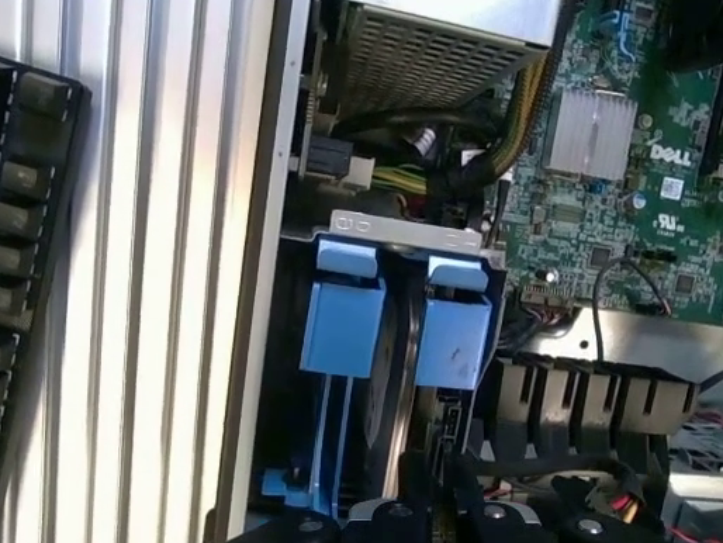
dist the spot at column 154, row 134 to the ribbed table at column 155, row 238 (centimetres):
6
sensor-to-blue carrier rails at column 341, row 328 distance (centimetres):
16
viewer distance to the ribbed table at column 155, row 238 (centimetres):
31
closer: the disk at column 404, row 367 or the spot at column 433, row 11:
spot at column 433, row 11
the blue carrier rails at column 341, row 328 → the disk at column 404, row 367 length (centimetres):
3
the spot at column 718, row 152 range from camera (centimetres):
30
